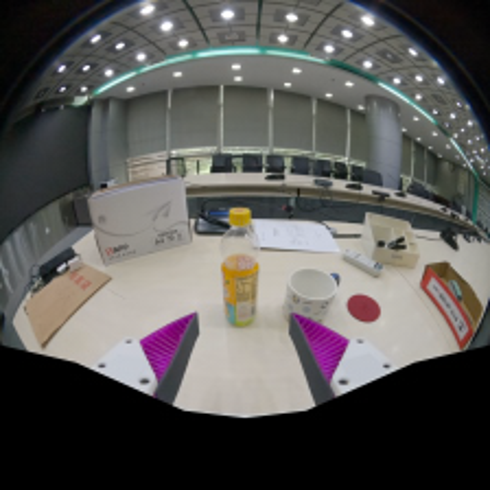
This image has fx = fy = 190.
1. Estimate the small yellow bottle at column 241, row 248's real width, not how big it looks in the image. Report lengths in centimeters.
~5.3 cm
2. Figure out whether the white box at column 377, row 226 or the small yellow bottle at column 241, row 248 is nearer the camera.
the small yellow bottle
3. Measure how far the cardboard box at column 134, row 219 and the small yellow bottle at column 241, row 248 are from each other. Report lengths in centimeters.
~40.2 cm
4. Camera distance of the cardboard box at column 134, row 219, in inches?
~19.4 in
